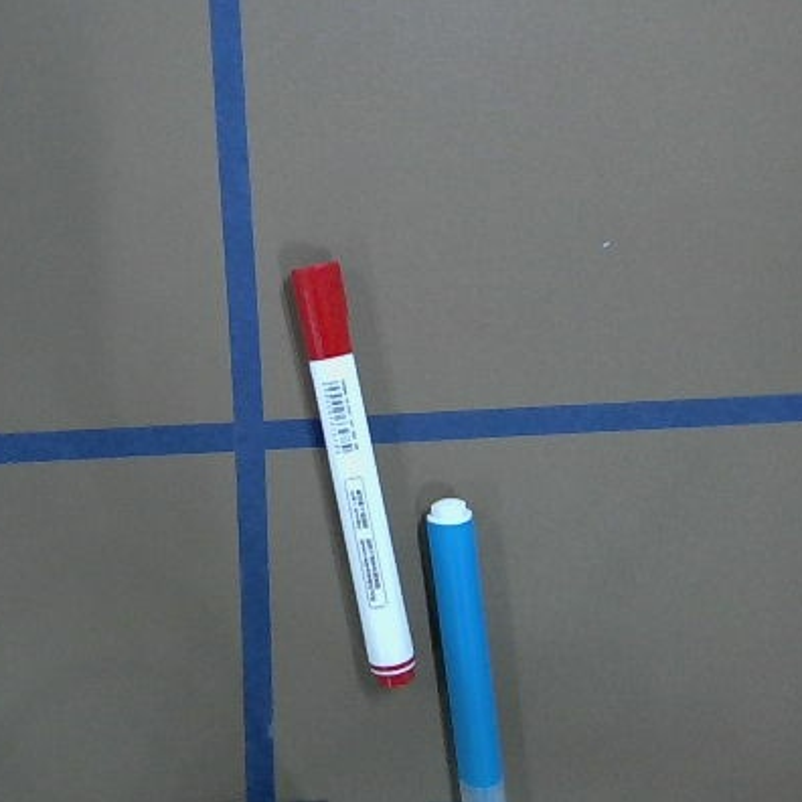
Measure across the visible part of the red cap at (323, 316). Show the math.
Physical size ≈ 3.0 cm
Edges: (314, 266), (331, 358)
Size in pixels = sqrt((331 - 314)^2 + (358 - 266)^2) = 94 px
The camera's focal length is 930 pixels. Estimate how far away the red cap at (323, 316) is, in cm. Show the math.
Distance from the camera = focal length * physical size / size in pixels = 930 * 3.0 / 94 = 29.7 cm
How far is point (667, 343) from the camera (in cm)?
32.4
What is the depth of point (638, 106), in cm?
31.9
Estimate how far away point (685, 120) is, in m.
0.321
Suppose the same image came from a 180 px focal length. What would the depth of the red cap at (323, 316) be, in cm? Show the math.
Distance from the camera = focal length * physical size / size in pixels = 180 * 3.0 / 94 = 5.7 cm
